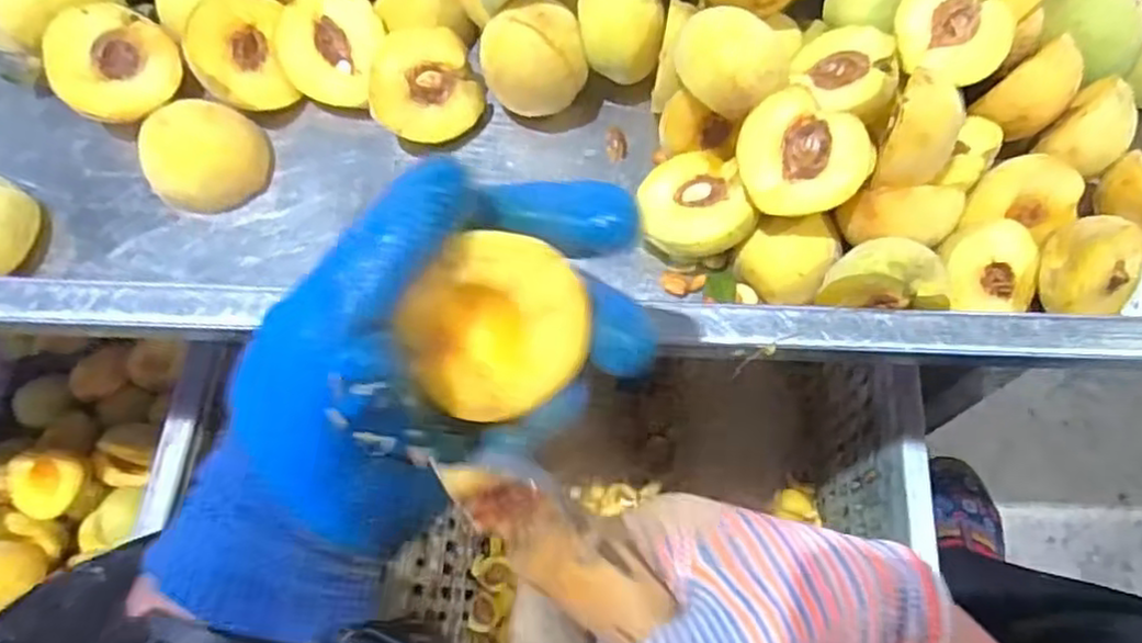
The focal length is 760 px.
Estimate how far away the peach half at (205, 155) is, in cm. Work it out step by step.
Edge pixels: (137, 155), (273, 155)
Physical span ≈ 7.0 cm
Span in the image = 273 - 137 = 136 px
Depth = focal length * physical span / span in the image = 760 * 7.0 / 136 = 39.1 cm
